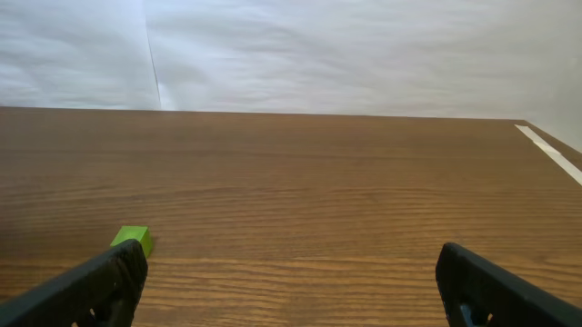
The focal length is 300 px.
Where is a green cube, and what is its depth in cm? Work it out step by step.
Pixel: (130, 232)
Edges: (118, 233), (152, 243)
Size in pixels = sqrt((152 - 118)^2 + (243 - 233)^2) = 35 px
Physical size ≈ 3.4 cm
Distance from the camera = focal length * physical size / size in pixels = 300 * 3.4 / 35 = 29.1 cm
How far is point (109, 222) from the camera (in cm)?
34.9
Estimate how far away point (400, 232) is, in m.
0.355
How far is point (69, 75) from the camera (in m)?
0.586
